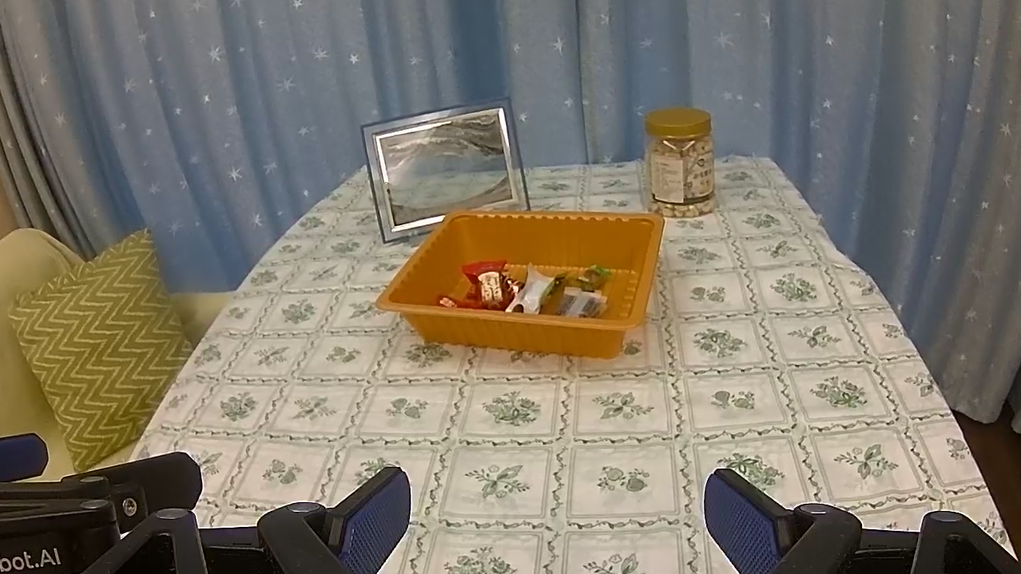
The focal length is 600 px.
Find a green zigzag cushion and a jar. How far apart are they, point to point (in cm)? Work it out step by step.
Green zigzag cushion: at (100, 332), depth ≈ 93.5 cm
Jar: at (681, 144), depth ≈ 76.3 cm
Difference across the image ≈ 110.3 cm
Depth difference = 93.5 - 76.3 = 17.2 cm
Straight-line distance = √(difference across the image² + depth difference²) = √(110.3² + 17.2²) = 111.6 cm
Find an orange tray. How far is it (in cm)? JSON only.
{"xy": [557, 242], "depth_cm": 71.3}
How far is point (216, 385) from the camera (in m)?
0.603
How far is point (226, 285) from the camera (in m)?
1.316
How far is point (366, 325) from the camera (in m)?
0.674
